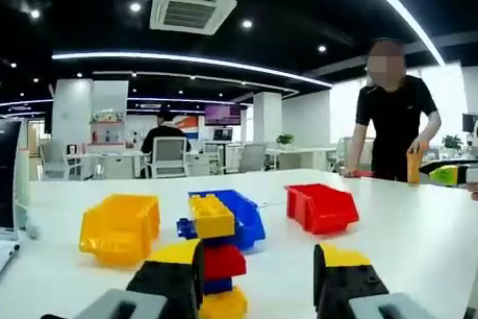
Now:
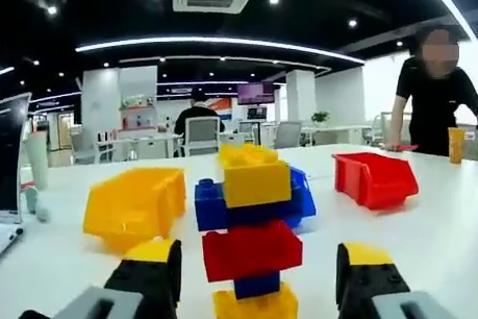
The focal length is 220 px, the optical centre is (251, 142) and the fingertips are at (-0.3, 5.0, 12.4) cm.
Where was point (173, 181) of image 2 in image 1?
[151, 209]
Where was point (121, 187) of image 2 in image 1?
[110, 213]
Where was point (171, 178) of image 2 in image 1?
[149, 206]
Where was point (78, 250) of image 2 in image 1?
[73, 266]
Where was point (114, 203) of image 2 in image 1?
[105, 227]
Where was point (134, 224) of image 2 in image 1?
[123, 245]
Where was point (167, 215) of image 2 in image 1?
[147, 237]
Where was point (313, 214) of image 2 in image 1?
[263, 238]
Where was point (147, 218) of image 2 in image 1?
[133, 240]
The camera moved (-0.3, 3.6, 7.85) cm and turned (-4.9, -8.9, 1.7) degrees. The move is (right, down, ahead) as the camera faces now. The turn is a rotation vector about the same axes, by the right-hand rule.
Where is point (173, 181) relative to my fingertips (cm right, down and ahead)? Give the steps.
In image 1: (151, 209)
Lens distortion: too large to triangulate
Depth ≈ 31.6 cm
Right of the camera ≈ -11.8 cm
Down from the camera ≈ 5.9 cm
From the fingertips = (right, down, depth) - fingertips = (-11.8, 5.9, 31.6) - (-0.3, 5.0, 12.4) = (-11.5, 0.9, 19.2) cm
Would the fingertips close on that exact spot? no
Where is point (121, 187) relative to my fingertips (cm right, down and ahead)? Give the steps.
In image 1: (110, 213)
Lens distortion: too large to triangulate
Depth ≈ 29.6 cm
Right of the camera ≈ -20.3 cm
Down from the camera ≈ 6.9 cm
From the fingertips = (right, down, depth) - fingertips = (-20.3, 6.9, 29.6) - (-0.3, 5.0, 12.4) = (-20.0, 1.9, 17.2) cm
Would the fingertips close on that exact spot? no
